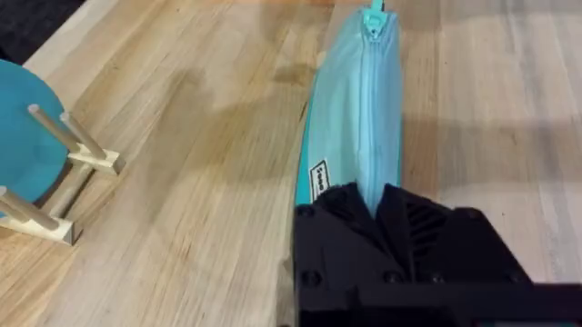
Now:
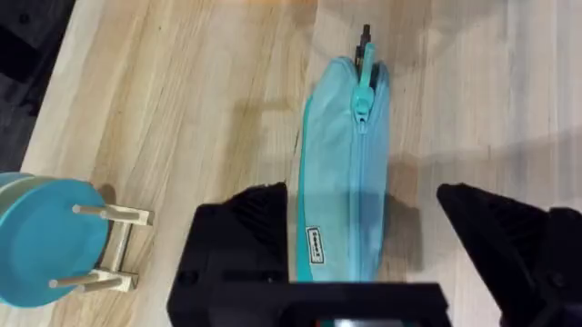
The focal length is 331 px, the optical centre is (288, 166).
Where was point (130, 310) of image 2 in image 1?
[57, 272]
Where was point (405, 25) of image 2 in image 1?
[416, 32]
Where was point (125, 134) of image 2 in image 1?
[116, 86]
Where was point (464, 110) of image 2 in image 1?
[481, 102]
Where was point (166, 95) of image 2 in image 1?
[170, 59]
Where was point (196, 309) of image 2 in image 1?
on the gripper
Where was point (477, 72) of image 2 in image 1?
[491, 73]
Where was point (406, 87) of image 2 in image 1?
[420, 78]
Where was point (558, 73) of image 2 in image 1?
[571, 82]
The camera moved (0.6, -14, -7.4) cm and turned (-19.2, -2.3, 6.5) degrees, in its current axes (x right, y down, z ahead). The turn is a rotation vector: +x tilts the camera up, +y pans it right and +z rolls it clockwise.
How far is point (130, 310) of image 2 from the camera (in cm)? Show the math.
In image 1: (57, 272)
Lens distortion: small
With the camera's turn undone = (57, 272) rotated by (19.2, 2.3, -6.5) degrees = (95, 179)
Parallax in y = 179 - 310 = -131 px
Pixels from centre = 179 - 166 = 13 px
Depth = (focal length * move down - pixels from centre * move ahead) / parallax = (331 * (-14) - 13 * (-7.4)) / (-131) = (-4634 - (-96.2)) / (-131) = -4537.8 / (-131) = 34.6 cm
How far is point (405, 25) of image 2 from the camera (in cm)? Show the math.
In image 1: (416, 32)
Lens distortion: small
With the camera's turn undone = (416, 32) rotated by (19.2, 2.3, -6.5) degrees = (438, -149)
Parallax in y = -149 - 25 = -174 px
Pixels from centre = -149 - 166 = -315 px
Depth = (focal length * move down - pixels from centre * move ahead) / parallax = (331 * (-14) - (-315) * (-7.4)) / (-174) = (-4634 - 2331) / (-174) = -6965 / (-174) = 40.0 cm
